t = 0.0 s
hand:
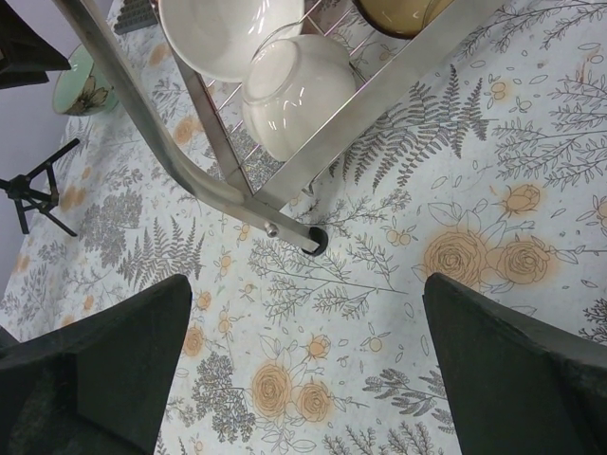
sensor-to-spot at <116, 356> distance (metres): 0.09
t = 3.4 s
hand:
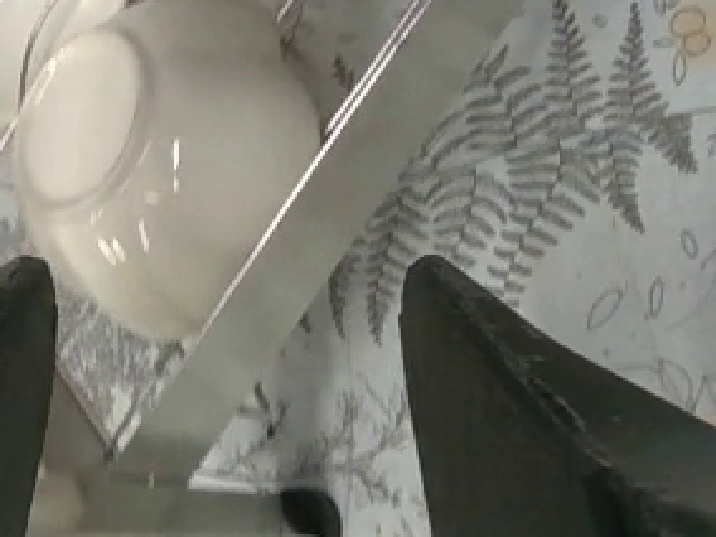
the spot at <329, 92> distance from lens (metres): 0.35
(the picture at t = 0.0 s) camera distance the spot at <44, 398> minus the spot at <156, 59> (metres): -0.53
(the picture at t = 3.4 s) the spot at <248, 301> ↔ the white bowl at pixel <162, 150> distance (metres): 0.04
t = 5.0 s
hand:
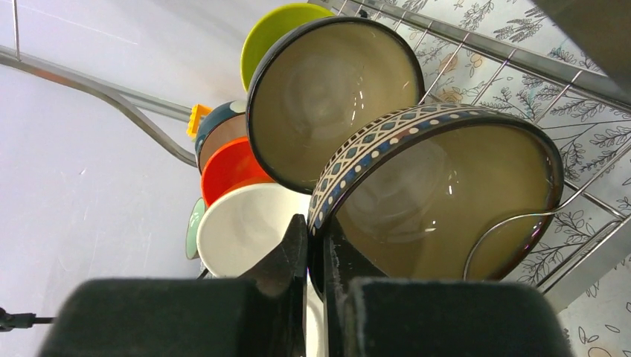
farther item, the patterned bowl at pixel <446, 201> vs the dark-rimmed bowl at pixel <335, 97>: dark-rimmed bowl
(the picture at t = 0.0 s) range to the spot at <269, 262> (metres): 0.36
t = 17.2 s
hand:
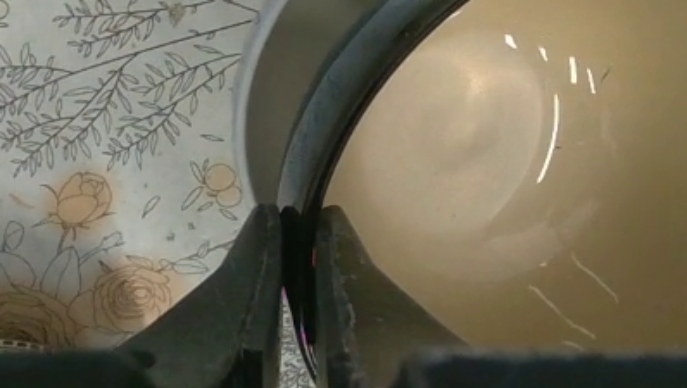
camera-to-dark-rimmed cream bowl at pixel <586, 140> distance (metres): 0.18
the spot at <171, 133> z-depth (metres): 0.24
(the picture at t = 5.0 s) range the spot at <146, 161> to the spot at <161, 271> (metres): 0.26
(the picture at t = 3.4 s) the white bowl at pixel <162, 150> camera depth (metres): 0.26
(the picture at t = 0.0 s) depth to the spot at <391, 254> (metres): 0.29
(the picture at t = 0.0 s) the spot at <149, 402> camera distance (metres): 0.11
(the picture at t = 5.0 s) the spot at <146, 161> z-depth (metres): 0.76
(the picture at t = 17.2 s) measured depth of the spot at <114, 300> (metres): 0.25
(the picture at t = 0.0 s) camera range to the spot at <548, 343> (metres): 0.08
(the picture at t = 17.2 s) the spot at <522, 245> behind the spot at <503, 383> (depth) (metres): 0.16
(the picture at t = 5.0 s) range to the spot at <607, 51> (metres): 0.18
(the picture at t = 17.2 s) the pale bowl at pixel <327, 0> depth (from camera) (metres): 0.22
